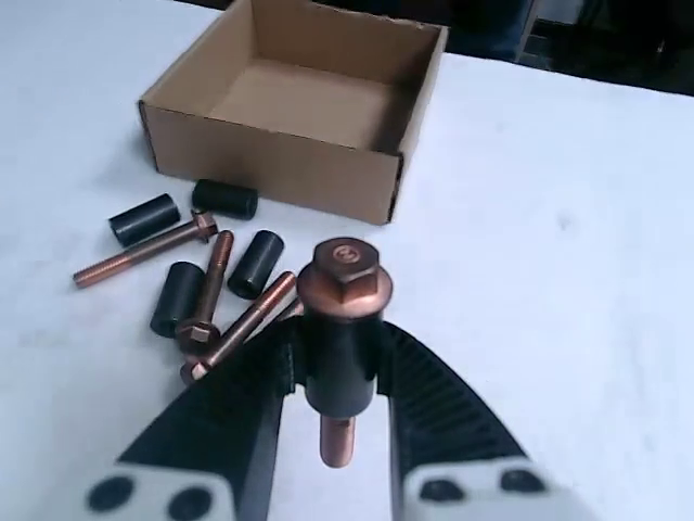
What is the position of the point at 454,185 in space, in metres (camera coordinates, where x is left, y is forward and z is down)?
(-0.065, 0.320, -0.050)

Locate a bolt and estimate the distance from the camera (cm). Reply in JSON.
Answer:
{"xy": [345, 284], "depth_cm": 11.4}

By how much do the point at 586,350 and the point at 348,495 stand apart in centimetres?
13.8

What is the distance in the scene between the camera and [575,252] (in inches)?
11.34

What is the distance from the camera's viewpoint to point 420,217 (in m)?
0.299

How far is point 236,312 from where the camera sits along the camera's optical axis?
247 millimetres

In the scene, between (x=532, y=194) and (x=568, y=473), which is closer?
(x=568, y=473)

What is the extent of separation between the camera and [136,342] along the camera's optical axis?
23.3cm

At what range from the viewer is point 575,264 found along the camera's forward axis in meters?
0.282

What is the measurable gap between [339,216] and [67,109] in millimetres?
213

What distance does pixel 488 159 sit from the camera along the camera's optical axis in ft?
1.114

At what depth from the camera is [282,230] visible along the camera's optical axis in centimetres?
28.6

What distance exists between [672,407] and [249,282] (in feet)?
0.690

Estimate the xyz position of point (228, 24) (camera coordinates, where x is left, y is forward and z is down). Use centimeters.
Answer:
(9.2, 35.8, -17.2)

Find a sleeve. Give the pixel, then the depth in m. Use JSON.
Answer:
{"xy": [338, 375], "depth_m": 0.127}

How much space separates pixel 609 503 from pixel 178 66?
325 mm

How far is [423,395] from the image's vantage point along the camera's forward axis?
105mm

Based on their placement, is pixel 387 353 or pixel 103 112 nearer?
pixel 387 353

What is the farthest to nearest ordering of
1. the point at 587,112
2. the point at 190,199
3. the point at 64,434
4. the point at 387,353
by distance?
the point at 587,112 > the point at 190,199 > the point at 64,434 > the point at 387,353
